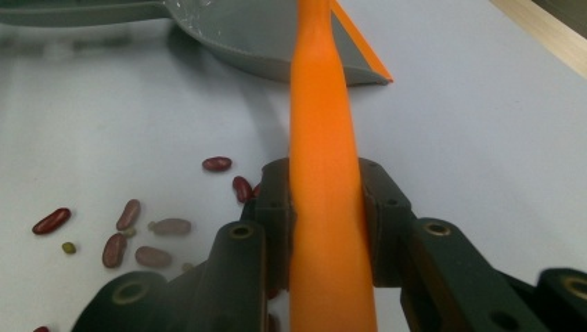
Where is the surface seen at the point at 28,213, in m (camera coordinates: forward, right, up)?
(0.150, -0.133, -0.024)

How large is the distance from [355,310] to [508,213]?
15.2 cm

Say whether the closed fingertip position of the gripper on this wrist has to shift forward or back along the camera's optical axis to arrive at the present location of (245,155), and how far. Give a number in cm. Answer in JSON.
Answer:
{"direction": "forward", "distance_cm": 6.7}

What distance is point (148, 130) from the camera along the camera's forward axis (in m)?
0.185

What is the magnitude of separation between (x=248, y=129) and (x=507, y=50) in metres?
0.240

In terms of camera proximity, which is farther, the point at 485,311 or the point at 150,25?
the point at 150,25

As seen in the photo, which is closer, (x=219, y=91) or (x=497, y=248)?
(x=497, y=248)

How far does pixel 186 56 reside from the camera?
22.8cm

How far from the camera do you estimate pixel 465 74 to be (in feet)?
0.784

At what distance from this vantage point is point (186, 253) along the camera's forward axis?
144 mm

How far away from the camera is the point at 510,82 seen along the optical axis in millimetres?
236

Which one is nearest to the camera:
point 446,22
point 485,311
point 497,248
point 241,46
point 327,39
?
point 485,311

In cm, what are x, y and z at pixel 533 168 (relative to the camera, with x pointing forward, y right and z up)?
(18.9, 15.2, -0.2)

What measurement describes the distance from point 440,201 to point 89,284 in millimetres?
182

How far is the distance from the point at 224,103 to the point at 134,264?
11.2cm

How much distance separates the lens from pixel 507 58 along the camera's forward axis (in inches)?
10.02

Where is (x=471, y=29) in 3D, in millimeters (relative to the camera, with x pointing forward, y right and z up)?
(276, 165, 126)

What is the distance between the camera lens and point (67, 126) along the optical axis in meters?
0.183

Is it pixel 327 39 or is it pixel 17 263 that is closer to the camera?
pixel 327 39

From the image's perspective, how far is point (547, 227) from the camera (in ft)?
0.543

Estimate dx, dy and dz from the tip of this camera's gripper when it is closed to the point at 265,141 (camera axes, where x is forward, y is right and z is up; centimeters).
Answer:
(7.4, -2.6, 2.1)

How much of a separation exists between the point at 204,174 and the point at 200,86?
7.5 cm

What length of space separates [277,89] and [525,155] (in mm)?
170

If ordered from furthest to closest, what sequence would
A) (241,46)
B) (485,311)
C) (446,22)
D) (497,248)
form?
(446,22) > (241,46) > (497,248) > (485,311)

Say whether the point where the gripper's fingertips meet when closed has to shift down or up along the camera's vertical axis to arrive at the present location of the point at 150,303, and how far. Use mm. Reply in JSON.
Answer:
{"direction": "down", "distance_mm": 19}

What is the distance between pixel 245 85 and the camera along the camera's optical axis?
0.702ft

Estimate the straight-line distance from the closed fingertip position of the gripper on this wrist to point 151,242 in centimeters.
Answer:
9.0
